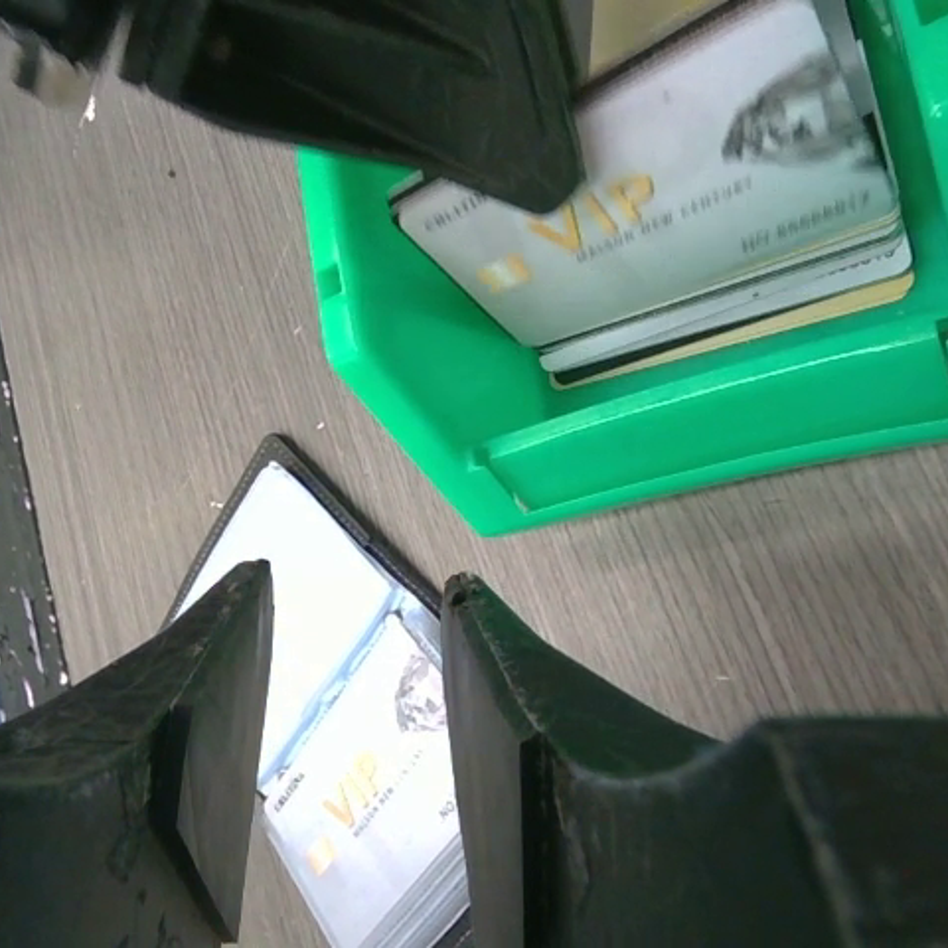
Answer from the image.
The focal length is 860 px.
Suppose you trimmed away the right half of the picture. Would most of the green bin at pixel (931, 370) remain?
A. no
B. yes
A
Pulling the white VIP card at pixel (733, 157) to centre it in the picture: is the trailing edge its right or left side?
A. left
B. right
B
